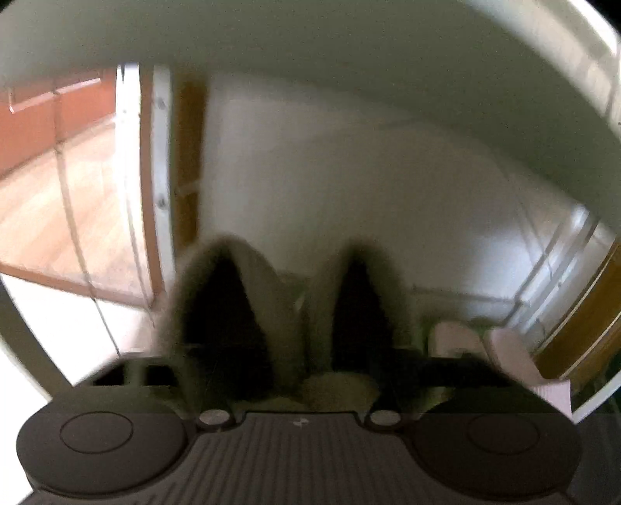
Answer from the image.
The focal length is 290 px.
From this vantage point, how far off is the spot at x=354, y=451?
4.6 cm.
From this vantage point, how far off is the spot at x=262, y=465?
4.3 cm.
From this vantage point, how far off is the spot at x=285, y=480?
3.9 cm.
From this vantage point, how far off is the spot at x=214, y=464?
4.1 cm.
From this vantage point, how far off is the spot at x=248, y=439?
4.9 cm.
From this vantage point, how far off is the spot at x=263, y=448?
4.7 cm.
